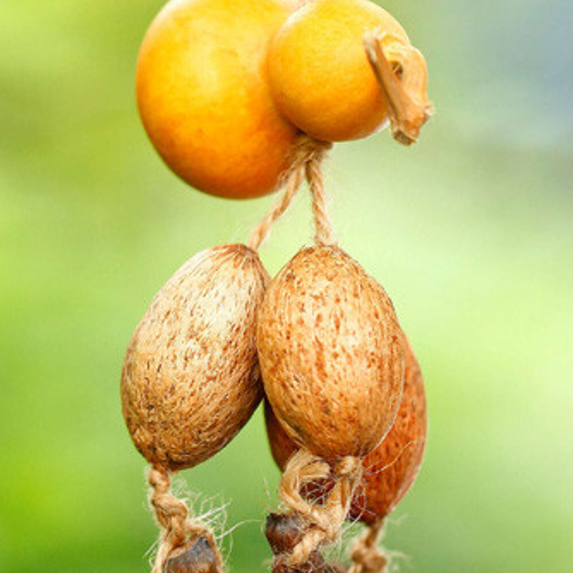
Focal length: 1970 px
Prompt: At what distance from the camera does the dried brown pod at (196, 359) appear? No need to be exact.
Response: 44cm

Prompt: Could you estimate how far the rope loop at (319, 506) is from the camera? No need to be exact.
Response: 44cm

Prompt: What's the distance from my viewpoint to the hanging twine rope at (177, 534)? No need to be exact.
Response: 45cm

